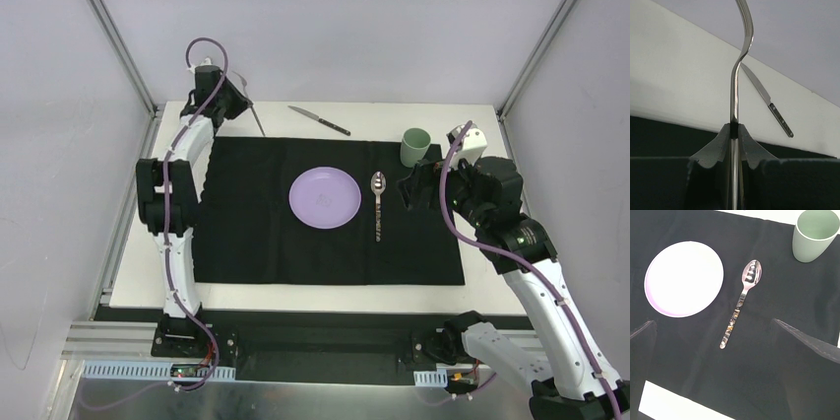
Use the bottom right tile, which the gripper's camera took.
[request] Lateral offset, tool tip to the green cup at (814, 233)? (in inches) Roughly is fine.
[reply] 9 inches to the right
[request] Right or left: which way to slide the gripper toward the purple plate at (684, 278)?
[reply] left
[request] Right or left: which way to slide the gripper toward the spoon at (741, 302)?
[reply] right
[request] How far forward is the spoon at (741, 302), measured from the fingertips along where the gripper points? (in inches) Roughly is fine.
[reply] 8 inches
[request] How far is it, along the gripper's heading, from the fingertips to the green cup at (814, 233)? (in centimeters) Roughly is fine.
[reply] 30 centimeters
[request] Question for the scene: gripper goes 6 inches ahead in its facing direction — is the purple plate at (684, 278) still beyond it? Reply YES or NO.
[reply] YES
